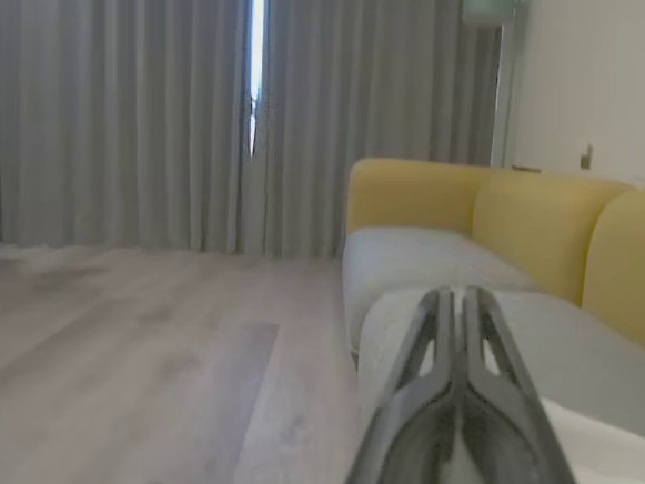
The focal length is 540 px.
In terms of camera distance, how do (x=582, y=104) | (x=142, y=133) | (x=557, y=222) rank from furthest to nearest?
1. (x=142, y=133)
2. (x=582, y=104)
3. (x=557, y=222)

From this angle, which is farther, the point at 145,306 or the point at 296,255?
the point at 296,255

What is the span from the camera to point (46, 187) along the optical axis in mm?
3456

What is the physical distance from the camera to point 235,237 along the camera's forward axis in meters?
3.512

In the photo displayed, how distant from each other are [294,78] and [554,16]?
1545 millimetres

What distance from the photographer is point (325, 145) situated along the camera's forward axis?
3426 millimetres

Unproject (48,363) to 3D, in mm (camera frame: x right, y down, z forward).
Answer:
(-774, 355, 1765)

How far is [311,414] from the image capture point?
1.444m

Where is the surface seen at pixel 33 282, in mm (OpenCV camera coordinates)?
(-1210, 179, 2654)

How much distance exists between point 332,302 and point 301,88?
1488mm

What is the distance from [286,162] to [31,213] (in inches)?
56.02

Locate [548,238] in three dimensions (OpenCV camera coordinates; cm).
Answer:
(70.3, -1.5, 160.7)

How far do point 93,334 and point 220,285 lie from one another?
30.27 inches

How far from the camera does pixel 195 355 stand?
183.9 centimetres

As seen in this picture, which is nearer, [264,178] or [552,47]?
[552,47]

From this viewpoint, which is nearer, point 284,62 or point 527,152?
point 527,152

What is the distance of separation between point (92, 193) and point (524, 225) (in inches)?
102.38

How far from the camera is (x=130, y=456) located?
126.7cm

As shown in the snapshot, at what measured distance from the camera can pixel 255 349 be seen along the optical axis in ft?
6.237

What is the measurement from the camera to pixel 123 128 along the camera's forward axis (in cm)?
344.8

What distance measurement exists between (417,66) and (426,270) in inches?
83.22

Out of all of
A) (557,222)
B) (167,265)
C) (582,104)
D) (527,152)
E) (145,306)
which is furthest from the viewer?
(167,265)

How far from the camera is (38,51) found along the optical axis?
132.54 inches
